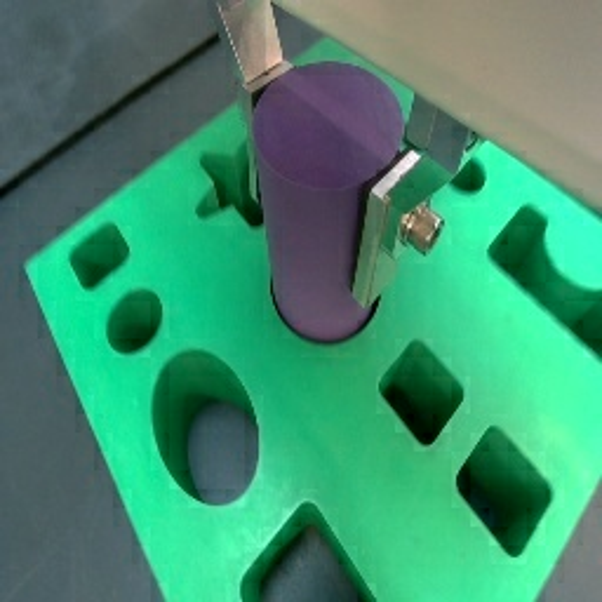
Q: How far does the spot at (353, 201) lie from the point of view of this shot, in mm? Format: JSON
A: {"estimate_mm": 110}
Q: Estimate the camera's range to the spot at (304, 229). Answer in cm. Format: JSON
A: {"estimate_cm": 11.8}
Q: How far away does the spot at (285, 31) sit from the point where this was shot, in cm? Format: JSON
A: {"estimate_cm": 34.2}
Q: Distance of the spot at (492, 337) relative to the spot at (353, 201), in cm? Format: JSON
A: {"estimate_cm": 9.1}
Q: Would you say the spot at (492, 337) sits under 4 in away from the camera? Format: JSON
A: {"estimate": false}
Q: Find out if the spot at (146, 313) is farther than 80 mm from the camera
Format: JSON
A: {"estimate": true}
